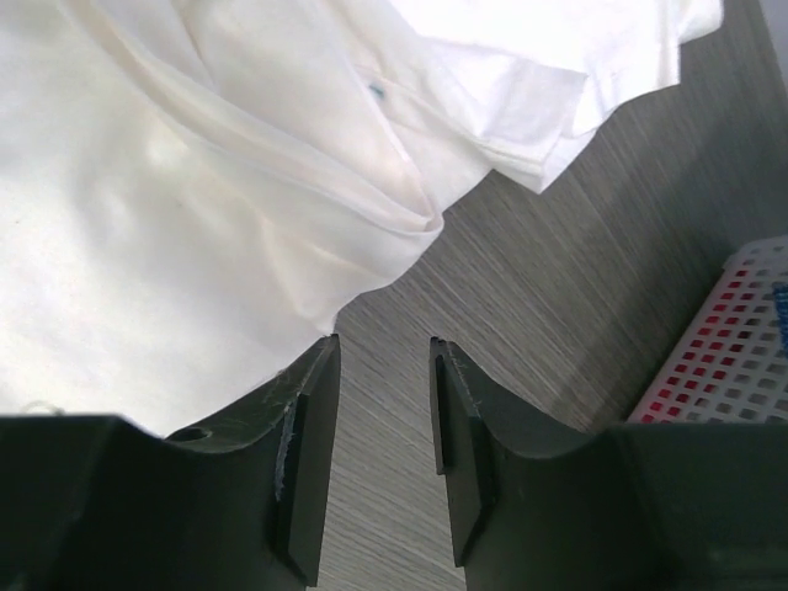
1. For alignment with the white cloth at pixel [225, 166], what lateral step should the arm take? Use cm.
left: 5 cm
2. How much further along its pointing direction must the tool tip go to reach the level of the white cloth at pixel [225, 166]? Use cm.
5 cm
